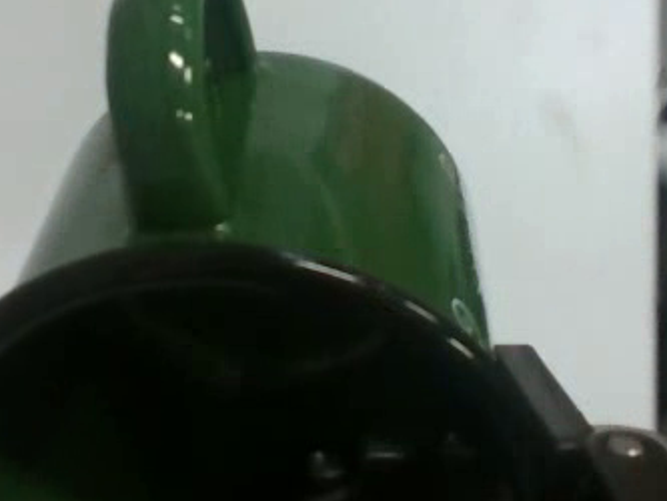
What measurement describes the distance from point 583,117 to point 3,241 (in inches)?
7.84

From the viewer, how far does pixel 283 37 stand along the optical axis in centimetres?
41.1

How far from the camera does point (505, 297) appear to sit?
1.327 ft

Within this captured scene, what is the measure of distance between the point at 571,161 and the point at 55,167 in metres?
0.173

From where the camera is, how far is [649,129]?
0.415m

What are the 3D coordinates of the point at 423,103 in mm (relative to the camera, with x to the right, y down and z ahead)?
(31, -50, 413)

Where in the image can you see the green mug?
(251, 285)

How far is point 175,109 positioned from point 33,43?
11.41 inches

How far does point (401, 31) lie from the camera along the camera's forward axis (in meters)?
0.414

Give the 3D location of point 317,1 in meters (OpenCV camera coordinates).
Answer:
(-0.005, -0.086, 0.414)

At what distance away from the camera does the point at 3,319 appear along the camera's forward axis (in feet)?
0.466

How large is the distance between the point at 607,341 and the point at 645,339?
0.042 feet

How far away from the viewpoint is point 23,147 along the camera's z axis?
0.400m

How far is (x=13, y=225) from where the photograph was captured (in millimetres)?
396

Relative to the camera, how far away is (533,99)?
0.414 m
